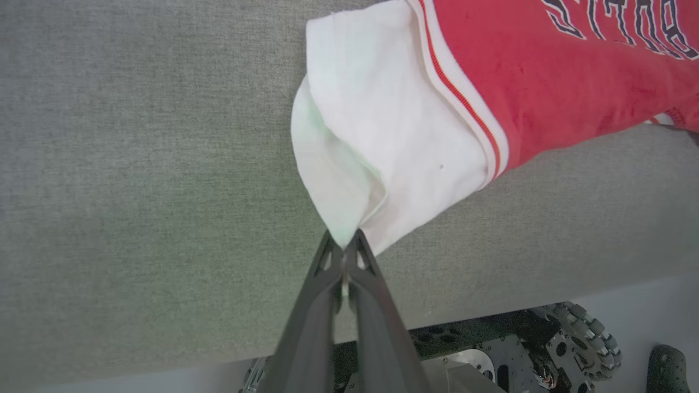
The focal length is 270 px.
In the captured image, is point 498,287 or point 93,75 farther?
point 498,287

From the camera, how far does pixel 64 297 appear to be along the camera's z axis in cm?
12.1

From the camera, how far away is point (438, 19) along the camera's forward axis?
127 mm

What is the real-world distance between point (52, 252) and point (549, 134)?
25.2 cm

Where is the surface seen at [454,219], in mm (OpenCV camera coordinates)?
(66, 20, 164)

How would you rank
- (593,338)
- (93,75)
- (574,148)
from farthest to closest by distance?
(593,338), (574,148), (93,75)

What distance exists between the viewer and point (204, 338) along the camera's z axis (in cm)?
14.3

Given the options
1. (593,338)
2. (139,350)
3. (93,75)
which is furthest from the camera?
(593,338)

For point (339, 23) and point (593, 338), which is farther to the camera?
point (593, 338)

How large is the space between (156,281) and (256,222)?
5.7cm

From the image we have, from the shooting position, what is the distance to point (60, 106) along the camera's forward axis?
11.2 centimetres

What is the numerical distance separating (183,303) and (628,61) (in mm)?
280

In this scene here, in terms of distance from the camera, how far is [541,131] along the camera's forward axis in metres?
0.14

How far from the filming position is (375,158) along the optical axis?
11.3 cm

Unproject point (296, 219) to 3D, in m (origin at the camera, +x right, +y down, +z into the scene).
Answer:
(-0.026, 0.016, 0.136)

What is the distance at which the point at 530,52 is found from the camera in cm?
13.8

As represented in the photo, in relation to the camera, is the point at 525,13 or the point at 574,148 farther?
the point at 574,148

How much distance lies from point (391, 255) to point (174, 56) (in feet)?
0.49

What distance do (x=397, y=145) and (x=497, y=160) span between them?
0.05 meters

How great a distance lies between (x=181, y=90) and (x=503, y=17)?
16.5 centimetres

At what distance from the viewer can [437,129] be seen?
0.410 ft

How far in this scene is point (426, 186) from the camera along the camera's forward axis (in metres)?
0.12

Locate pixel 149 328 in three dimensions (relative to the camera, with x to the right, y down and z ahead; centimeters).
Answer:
(-10.2, 7.2, 13.3)
